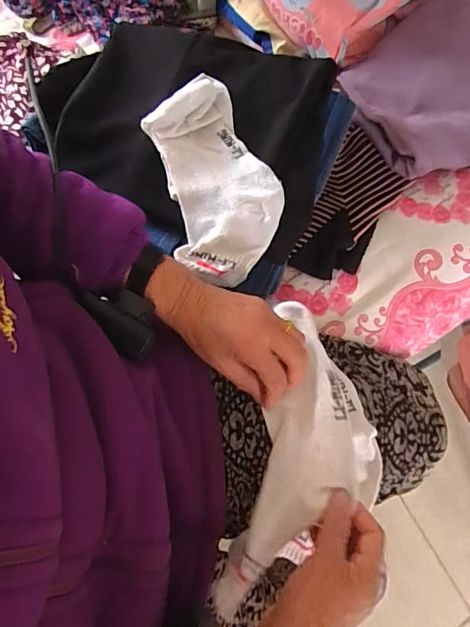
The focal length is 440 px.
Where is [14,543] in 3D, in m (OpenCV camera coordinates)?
(-0.092, 0.090, 0.213)

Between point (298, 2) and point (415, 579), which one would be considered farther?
point (415, 579)

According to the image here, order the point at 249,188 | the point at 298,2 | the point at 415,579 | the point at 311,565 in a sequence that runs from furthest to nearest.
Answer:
1. the point at 415,579
2. the point at 298,2
3. the point at 249,188
4. the point at 311,565

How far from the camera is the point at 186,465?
16.86 inches

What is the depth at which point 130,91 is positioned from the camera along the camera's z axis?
0.489 meters

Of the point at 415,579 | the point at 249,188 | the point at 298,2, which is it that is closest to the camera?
the point at 249,188

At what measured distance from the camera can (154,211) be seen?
1.612ft

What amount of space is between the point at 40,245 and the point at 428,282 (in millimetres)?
438

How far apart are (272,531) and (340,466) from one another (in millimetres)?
77

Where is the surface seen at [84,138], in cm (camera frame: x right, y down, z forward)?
(-18.0, -21.6, 49.6)

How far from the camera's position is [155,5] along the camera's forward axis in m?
0.612

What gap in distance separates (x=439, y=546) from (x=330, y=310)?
80.4 cm

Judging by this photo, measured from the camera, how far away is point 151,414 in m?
0.357

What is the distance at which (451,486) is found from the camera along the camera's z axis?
1.100m

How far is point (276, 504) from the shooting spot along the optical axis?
412 millimetres

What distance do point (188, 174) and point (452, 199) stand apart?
35.3 cm

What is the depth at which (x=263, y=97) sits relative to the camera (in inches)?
19.08

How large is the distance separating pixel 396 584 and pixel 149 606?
0.929m

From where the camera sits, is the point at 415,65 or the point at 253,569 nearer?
the point at 253,569

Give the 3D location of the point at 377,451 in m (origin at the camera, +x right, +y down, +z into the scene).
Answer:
(0.143, 0.124, 0.467)

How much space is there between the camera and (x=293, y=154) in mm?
472

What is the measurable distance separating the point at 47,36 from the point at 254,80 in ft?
1.549
